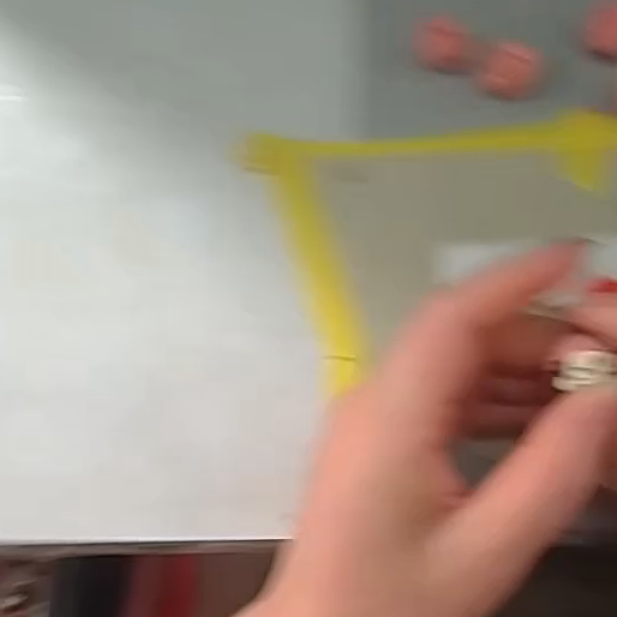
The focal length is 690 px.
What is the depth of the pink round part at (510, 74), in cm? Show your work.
Endpoints: (477, 71), (544, 71)
Physical size ≈ 2.6 cm
Size in the image = 544 − 477 = 67 px
Distance from the camera = focal length × physical size ÷ size in the image = 690 × 2.6 ÷ 67 = 26.8 cm
